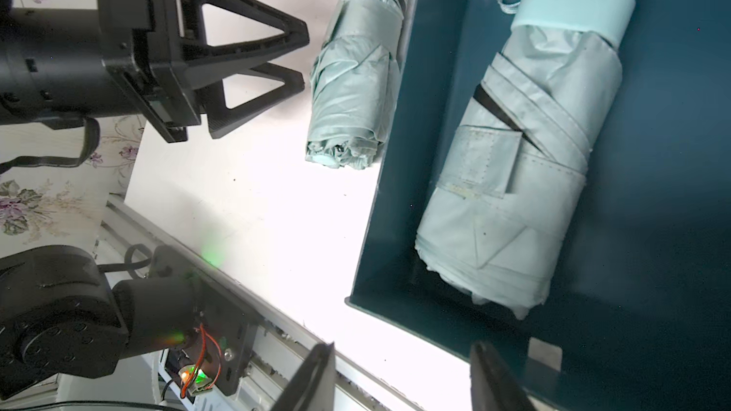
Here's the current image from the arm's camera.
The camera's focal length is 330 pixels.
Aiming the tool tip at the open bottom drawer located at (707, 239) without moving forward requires 5.3 inches right and 0.1 inches up.
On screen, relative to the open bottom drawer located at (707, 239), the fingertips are lower.
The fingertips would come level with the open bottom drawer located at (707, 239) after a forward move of 2.1 inches.
